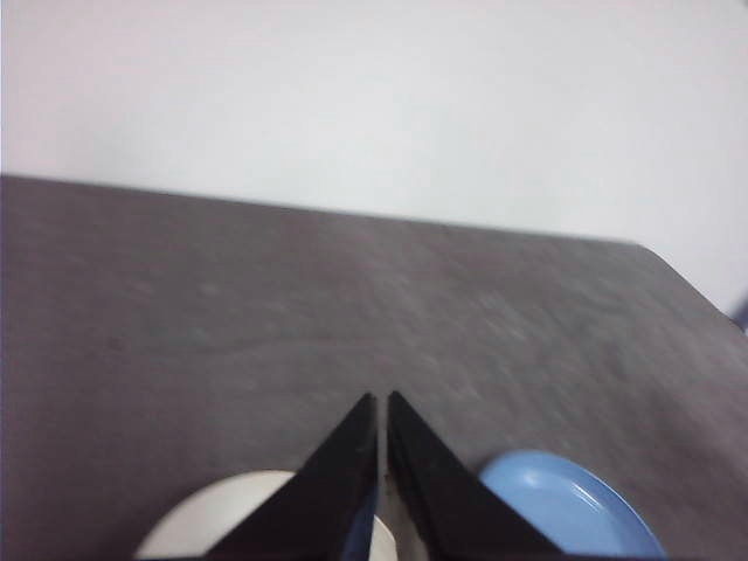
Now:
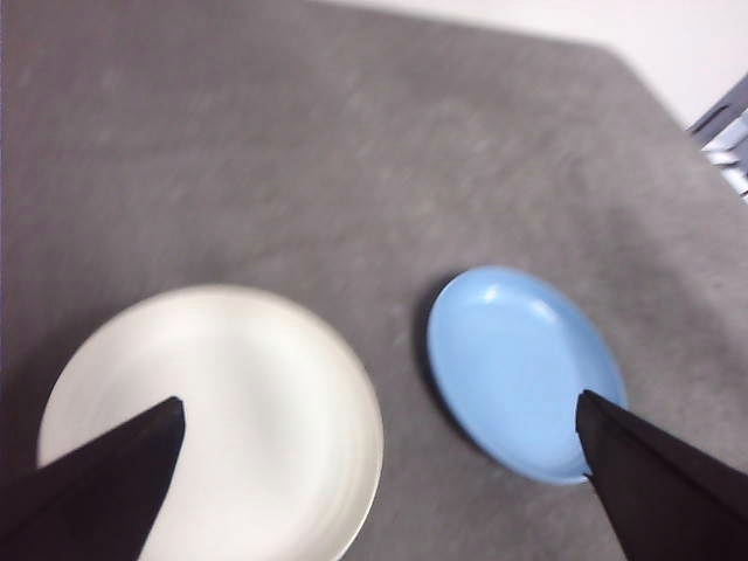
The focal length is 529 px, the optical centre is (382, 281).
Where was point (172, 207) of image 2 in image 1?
[249, 394]
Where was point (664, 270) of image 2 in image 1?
[715, 456]
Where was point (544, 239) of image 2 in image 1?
[586, 423]
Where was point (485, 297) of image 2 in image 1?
[532, 483]
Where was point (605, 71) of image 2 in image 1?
[634, 264]
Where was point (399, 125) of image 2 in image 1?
[443, 318]
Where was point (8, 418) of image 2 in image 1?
out of view
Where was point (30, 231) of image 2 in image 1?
[135, 417]
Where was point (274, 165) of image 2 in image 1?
[334, 356]
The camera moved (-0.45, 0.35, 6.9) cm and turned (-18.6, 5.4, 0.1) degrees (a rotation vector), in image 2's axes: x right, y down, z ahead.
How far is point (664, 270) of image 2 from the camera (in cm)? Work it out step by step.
Same point in image 1: (715, 456)
Lens distortion: small
Without the rotation = (715, 456) rotated by (18.6, -5.4, -0.1) degrees = (635, 274)
Parallax in x = 635 - 664 = -29 px
Pixels from centre = 635 - 382 = 253 px
Depth = (focal length × move right - pixels from centre × move ahead) / parallax = (529 × (-0.45) - 253 × 6.9) / (-29) = (-238.05 - 1745.7) / (-29) = -1983.75 / (-29) = 68.4 cm
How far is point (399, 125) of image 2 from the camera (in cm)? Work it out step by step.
Same point in image 1: (443, 318)
Lens distortion: small
Without the rotation = (443, 318) rotated by (18.6, -5.4, -0.1) degrees = (393, 143)
Parallax in y = 143 - 125 = 18 px
Pixels from centre = 143 - 281 = -138 px
Depth = (focal length × move down - pixels from centre × move ahead) / parallax = (529 × 0.35 - (-138) × 6.9) / 18 = (185.15 - (-952.2)) / 18 = 1137.35 / 18 = 63.2 cm
